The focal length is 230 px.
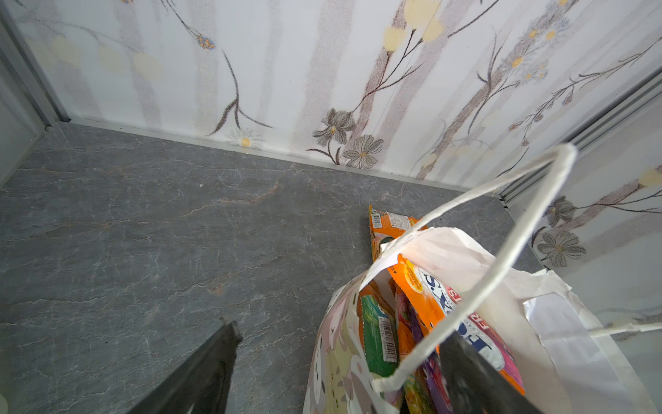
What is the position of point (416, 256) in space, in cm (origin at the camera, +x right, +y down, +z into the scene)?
(7.8, 4.8, 23.1)

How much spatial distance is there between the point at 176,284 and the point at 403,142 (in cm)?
54.7

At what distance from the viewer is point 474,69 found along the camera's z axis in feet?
1.59

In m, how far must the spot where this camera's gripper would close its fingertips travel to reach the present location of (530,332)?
0.23

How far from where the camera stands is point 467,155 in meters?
0.68

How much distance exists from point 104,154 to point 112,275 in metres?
0.21

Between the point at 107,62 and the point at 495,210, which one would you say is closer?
the point at 107,62

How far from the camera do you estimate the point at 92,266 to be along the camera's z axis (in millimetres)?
299

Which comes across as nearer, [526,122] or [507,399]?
[507,399]

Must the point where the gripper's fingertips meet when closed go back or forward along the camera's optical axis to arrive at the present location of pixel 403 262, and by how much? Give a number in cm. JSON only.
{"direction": "forward", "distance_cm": 14.5}

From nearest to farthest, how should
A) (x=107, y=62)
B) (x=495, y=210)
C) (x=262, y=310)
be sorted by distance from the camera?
(x=262, y=310) → (x=107, y=62) → (x=495, y=210)

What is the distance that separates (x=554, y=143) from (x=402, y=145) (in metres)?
0.50

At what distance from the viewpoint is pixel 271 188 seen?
0.47 meters

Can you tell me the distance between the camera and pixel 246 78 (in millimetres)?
423

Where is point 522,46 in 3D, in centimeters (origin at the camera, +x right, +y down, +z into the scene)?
(37.0, -29.8, 46.4)

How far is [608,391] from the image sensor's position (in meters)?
0.18

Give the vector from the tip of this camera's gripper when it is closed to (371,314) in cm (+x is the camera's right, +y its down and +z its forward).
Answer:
(3.4, 5.4, 14.2)

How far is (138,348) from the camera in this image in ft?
0.90

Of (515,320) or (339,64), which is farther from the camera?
(339,64)

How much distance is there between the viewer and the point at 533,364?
0.22 metres

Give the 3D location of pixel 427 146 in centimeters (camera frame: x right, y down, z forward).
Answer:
(24.2, -14.7, 62.8)

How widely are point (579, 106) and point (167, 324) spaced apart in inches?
38.85

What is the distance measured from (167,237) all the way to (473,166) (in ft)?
2.59

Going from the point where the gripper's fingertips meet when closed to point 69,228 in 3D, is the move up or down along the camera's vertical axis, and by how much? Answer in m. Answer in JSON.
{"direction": "up", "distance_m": 0.021}

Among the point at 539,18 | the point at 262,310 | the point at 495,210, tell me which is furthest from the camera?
the point at 495,210

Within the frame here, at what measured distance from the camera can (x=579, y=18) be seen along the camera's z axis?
44.1 centimetres

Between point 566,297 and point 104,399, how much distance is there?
46.5 cm
